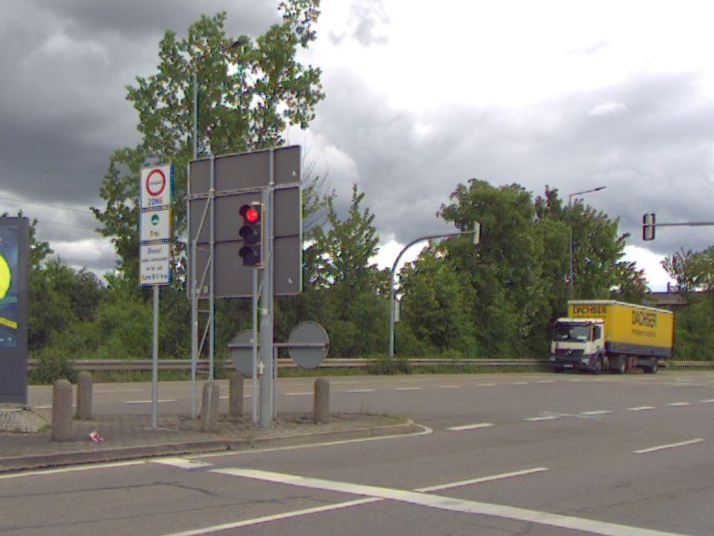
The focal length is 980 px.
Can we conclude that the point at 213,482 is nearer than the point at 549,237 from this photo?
Yes

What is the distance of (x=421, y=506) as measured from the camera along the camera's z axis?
28.1ft

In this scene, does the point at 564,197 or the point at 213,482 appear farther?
the point at 564,197

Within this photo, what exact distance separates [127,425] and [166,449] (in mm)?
1410

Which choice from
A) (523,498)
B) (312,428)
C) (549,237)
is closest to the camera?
(523,498)

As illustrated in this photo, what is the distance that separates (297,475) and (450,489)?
157 centimetres

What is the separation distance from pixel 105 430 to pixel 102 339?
65.5 feet

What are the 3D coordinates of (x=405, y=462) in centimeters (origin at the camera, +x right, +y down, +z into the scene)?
(53, 215, 1145)

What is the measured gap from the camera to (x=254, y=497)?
8.59m

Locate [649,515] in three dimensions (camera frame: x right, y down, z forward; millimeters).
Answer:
(2448, 2046, 8927)

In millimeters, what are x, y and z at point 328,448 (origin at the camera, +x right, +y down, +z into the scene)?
(-375, 2201, 12553)

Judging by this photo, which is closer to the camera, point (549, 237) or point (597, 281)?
point (549, 237)

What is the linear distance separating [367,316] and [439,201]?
12.9m

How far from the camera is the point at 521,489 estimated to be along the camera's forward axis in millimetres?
9766

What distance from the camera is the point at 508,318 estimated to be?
188 ft

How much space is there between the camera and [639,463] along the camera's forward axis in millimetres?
12590

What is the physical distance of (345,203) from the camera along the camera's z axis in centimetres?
4852

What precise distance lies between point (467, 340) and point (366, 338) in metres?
10.1

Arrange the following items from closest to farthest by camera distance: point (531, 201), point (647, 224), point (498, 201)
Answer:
1. point (647, 224)
2. point (498, 201)
3. point (531, 201)

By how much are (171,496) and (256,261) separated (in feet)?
22.3

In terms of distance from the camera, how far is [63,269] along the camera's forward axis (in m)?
52.1

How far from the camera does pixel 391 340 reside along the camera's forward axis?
49.3 m

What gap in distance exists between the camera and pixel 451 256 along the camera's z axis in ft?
180
